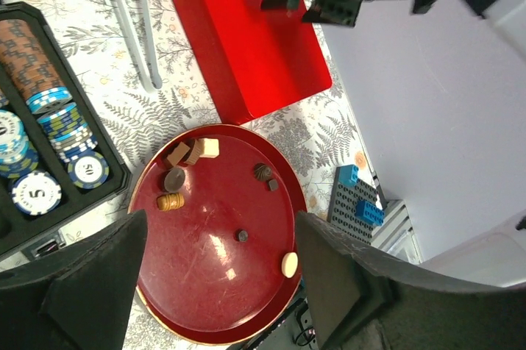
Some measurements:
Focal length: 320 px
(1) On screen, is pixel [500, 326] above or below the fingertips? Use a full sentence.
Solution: Pixel [500, 326] appears below the fingertips in the frame.
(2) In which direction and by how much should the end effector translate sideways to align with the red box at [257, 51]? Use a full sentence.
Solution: Compared with the fingertips, the red box sits off to the side by 4.3 centimeters right.
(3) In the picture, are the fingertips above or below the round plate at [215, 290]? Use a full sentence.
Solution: The fingertips appear above the round plate at [215, 290] in the picture.
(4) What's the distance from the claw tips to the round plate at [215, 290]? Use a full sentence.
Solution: From the end effector fingertips to the round plate it is 32.6 centimeters.
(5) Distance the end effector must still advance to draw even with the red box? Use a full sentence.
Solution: Depth-wise, along the approach, the red box lies in front of the fingers by 33.7 centimeters.
